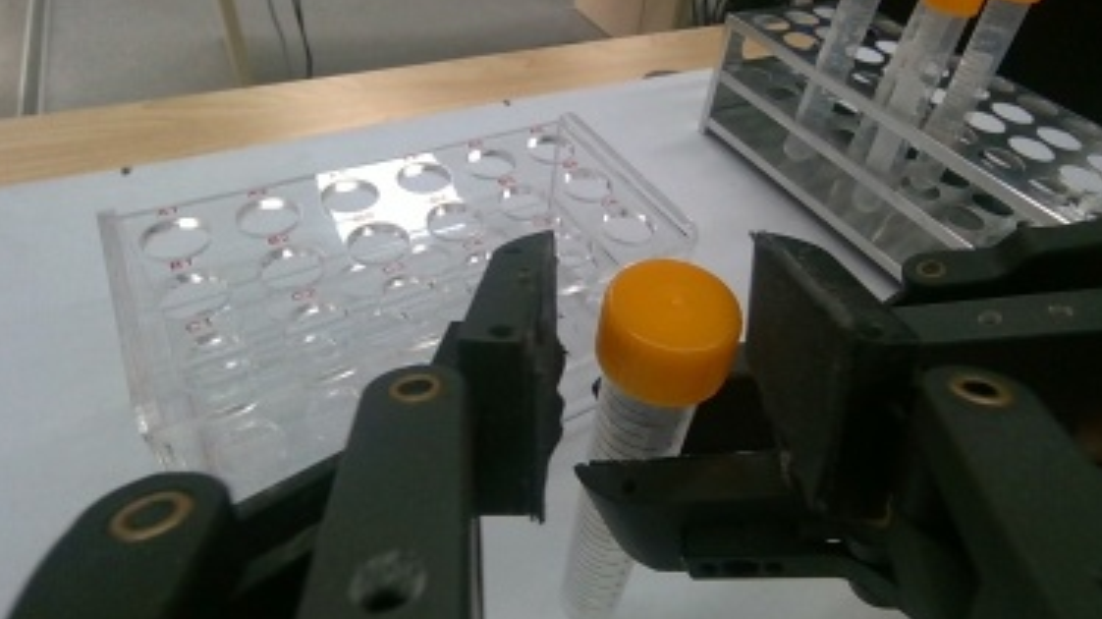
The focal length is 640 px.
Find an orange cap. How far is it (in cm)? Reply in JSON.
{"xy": [670, 325], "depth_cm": 9.7}
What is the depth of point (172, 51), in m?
1.77
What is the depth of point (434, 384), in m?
0.07
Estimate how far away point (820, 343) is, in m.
0.08
